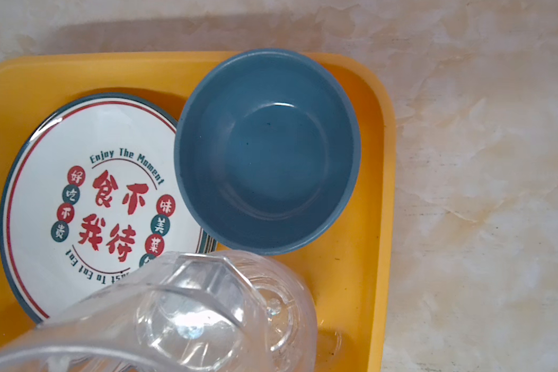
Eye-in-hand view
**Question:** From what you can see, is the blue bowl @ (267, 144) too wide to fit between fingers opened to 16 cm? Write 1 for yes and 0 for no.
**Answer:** 0

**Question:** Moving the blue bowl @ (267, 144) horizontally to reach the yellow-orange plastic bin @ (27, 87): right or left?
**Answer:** Left

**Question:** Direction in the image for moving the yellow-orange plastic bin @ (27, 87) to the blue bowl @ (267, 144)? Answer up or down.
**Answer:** Down

